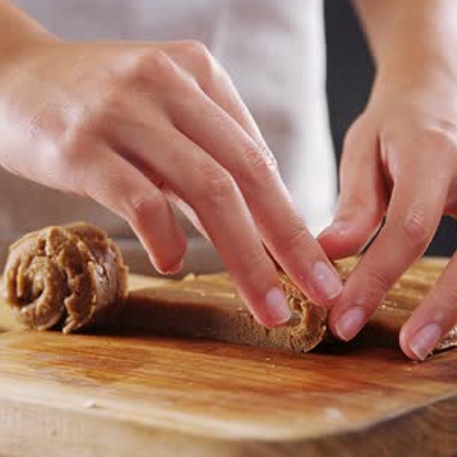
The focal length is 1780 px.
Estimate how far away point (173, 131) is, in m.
0.788
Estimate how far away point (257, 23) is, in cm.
119.7
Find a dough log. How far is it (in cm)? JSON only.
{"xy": [66, 278], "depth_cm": 87.8}
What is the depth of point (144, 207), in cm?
77.7
